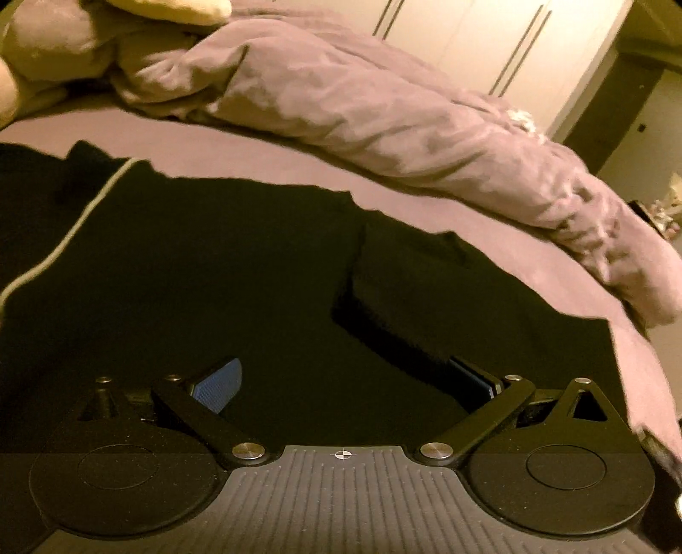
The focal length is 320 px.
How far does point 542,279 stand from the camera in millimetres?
424

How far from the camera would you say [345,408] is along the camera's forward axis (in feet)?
0.635

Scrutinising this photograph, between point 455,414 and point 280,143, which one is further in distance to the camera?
point 280,143

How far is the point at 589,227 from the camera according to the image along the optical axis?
490 millimetres

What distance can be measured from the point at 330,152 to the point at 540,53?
6.457 feet

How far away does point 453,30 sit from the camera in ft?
4.555

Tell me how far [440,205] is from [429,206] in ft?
0.078

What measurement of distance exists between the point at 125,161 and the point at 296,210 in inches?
6.91

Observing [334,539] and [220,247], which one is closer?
[334,539]

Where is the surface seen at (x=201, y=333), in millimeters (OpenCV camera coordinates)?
(-90, 34, 187)

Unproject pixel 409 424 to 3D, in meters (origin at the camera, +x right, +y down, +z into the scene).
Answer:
(0.046, 0.100, 0.199)

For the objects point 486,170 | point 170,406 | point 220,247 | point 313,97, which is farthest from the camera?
point 486,170

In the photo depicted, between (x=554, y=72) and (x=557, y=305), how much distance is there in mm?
1960

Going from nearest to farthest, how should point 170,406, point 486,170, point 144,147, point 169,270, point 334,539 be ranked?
point 334,539 < point 170,406 < point 169,270 < point 144,147 < point 486,170

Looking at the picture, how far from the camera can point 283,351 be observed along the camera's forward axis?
0.204 m

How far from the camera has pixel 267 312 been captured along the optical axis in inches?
8.54

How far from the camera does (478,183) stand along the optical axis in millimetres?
447

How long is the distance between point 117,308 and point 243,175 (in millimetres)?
220

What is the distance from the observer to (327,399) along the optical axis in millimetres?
193

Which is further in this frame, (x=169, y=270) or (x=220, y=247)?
(x=220, y=247)

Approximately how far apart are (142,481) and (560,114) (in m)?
2.397

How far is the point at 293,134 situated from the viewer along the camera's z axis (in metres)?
0.401

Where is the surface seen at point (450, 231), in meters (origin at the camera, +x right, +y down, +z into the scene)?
(0.131, -0.059, 0.371)
